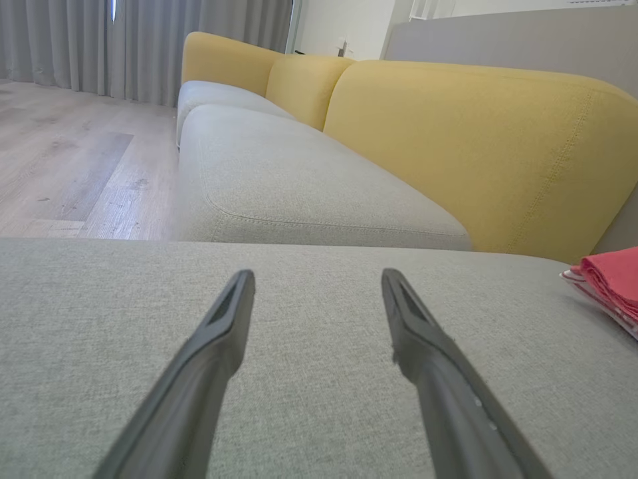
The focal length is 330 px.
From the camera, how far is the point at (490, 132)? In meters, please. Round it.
That's 0.72 meters.
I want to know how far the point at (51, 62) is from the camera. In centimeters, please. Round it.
It's 266 centimeters away.
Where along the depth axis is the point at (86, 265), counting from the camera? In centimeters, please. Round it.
It's 23 centimeters away.
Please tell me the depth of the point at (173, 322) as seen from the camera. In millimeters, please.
188 millimeters from the camera.
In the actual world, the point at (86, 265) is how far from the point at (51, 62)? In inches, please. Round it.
Roughly 139 inches.
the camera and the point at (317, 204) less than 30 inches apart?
yes
